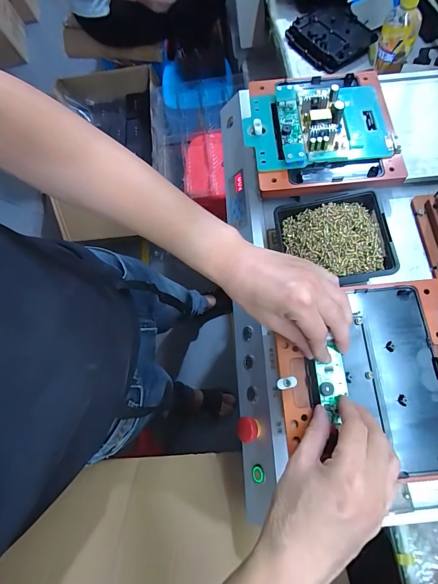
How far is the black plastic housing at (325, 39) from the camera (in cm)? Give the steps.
Edge pixels: (304, 14), (354, 60)
Actual size ~ 17.2 cm
Size in the image = sqrt((354 - 304)**2 + (60 - 14)**2) = 68 px
Focal length ~ 320 px
Distance from the camera = focal length * actual size / size in the image = 320 * 17.2 / 68 = 80.9 cm
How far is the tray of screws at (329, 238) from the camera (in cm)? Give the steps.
Edge pixels: (283, 251), (389, 233)
Actual size ~ 14.1 cm
Size in the image = sqrt((389 - 283)**2 + (251 - 233)**2) = 108 px
Distance from the camera = focal length * actual size / size in the image = 320 * 14.1 / 108 = 41.8 cm
